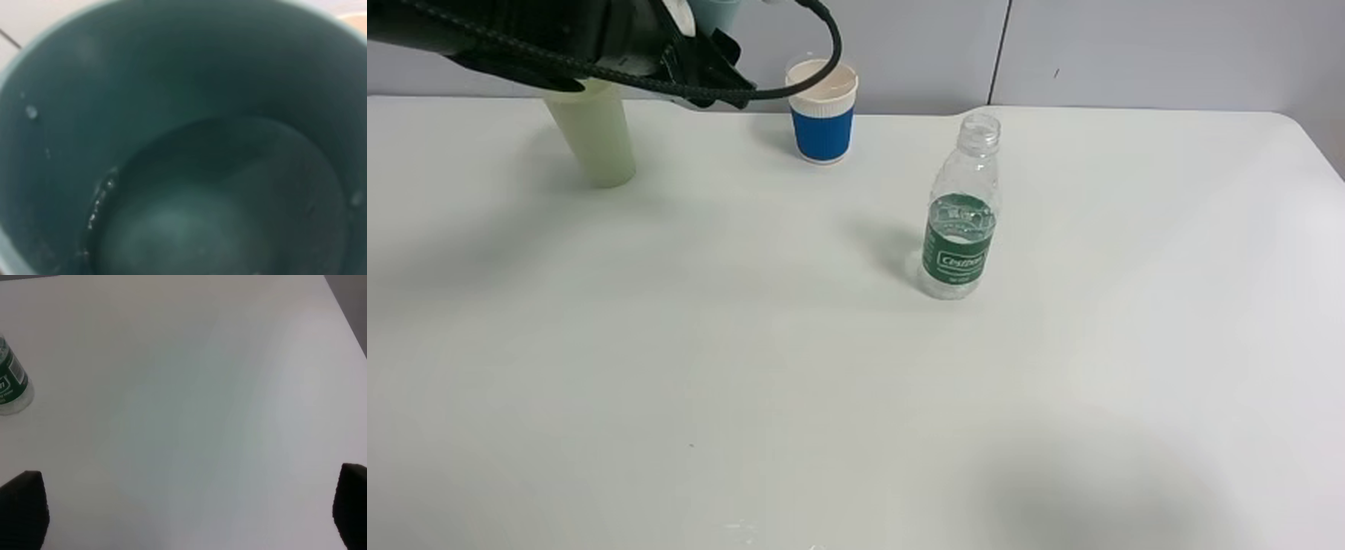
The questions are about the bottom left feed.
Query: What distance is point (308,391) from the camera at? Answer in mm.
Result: 449 mm.
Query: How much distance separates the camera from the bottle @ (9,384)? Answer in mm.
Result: 388 mm.
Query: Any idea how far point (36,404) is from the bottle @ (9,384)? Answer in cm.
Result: 5.6 cm.
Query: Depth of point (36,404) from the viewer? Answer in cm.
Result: 44.0 cm.
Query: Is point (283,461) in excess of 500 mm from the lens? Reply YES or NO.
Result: NO.
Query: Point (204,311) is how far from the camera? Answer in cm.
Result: 54.4 cm.
